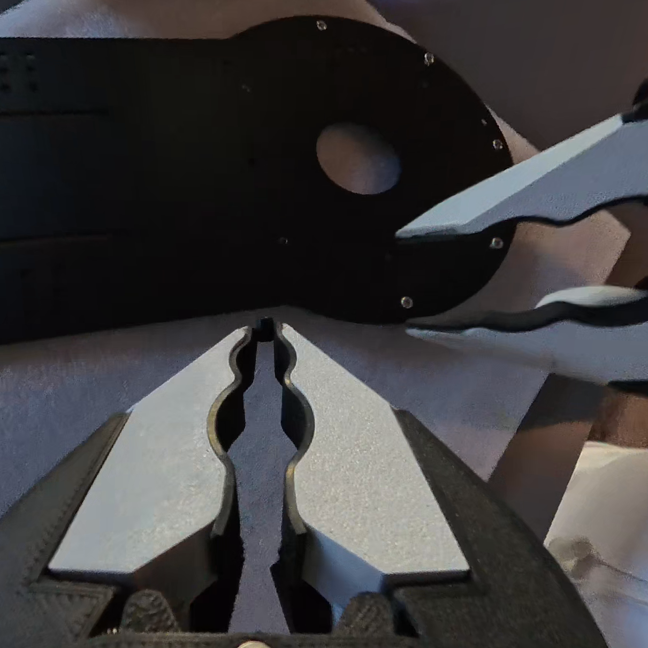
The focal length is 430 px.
- So how far away from us is the spot at pixel x=465, y=148 in this picture? No need to be exact.
- 0.23 m
- I want to know how far the spot at pixel x=19, y=602 is from the camera. No need to be exact.
- 0.05 m
- Estimate the distance that separates the spot at pixel x=214, y=443 and the spot at pixel x=465, y=148. No need to be exact.
- 0.20 m
- Please report the distance between the lens and the spot at pixel x=559, y=281. No need to be exact.
- 0.23 m
